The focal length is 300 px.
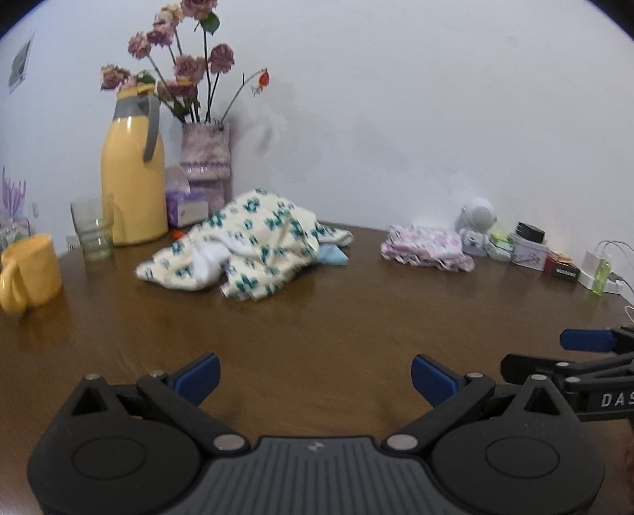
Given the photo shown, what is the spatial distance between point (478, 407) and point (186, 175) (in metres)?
0.732

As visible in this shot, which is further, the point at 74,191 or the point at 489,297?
the point at 74,191

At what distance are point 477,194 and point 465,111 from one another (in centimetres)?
21.0

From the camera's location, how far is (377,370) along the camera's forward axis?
0.256 meters

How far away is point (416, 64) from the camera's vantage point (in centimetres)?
52.6

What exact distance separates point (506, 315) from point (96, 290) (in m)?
0.586

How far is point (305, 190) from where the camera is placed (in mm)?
723

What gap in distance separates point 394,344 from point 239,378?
158 millimetres

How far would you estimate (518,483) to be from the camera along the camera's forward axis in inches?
1.49

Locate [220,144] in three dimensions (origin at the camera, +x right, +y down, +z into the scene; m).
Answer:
(-0.234, -0.344, 0.632)

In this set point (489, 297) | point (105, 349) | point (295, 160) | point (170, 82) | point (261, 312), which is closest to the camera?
point (105, 349)

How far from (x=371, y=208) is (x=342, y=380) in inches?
21.64

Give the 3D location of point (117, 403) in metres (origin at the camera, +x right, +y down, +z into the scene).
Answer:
(-0.058, 0.035, 0.067)

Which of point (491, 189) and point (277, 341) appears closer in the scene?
point (277, 341)

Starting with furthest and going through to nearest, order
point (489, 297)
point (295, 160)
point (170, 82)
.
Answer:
point (295, 160)
point (170, 82)
point (489, 297)

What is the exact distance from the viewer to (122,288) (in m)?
0.338

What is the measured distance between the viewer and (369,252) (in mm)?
546

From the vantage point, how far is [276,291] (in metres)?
0.374

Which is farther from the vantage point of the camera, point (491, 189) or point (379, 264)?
point (491, 189)

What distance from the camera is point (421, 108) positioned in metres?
0.575

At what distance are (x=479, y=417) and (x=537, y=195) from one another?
30.48 inches

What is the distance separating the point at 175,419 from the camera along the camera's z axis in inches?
2.61

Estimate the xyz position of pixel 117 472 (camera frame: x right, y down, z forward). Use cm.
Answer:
(-4.1, 3.9, 4.1)
